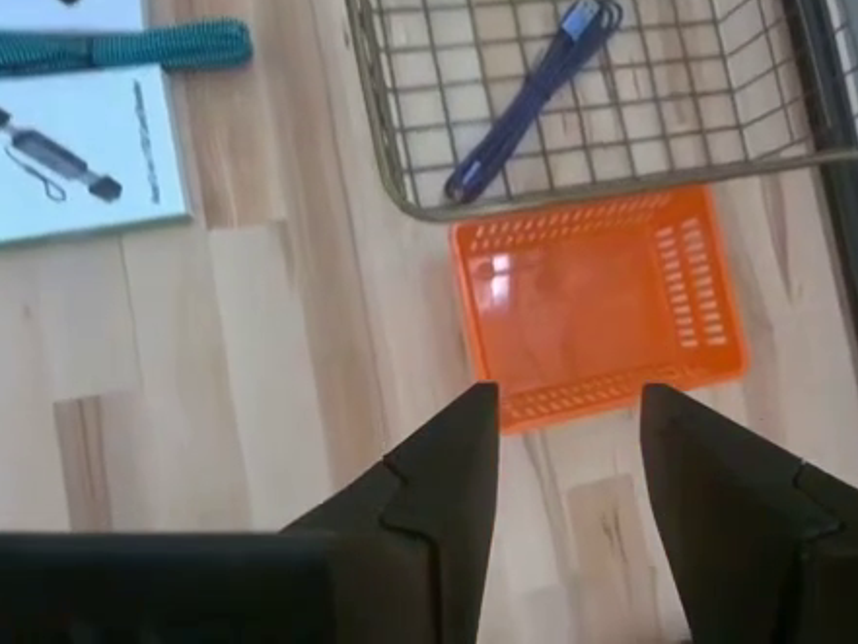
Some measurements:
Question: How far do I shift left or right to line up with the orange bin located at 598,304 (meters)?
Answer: For the orange bin located at 598,304: 0.043 meters to the right.

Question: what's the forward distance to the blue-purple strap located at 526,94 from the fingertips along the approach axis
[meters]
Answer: Roughly 0.320 meters ahead of the tips.

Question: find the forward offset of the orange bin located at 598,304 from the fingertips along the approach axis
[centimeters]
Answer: Looks like 27.5 centimeters.

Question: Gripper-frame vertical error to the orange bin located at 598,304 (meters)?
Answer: The TCP, moving up or down in the end effector's frame to center on the orange bin located at 598,304, needs to go 0.089 meters down.

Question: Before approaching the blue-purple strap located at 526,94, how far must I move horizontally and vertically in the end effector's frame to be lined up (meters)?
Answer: In the gripper frame, pointing the fingers straight at the blue-purple strap located at 526,94 calls for a shift of 0.002 meters to the left and 0.035 meters up.

